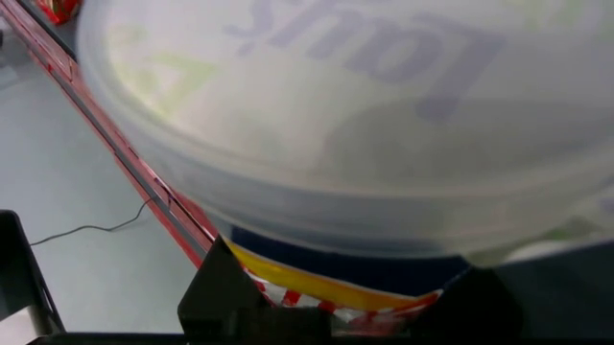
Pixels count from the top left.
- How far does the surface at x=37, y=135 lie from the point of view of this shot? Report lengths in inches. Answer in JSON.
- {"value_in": 68.0}
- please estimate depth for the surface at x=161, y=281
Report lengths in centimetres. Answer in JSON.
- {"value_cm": 117.5}
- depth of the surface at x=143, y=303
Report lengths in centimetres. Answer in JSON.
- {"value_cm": 114.2}
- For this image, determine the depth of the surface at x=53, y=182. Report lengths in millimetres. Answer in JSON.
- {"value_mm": 1518}
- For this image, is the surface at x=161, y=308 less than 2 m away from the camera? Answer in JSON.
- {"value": true}
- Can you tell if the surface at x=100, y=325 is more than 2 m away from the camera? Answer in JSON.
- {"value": false}
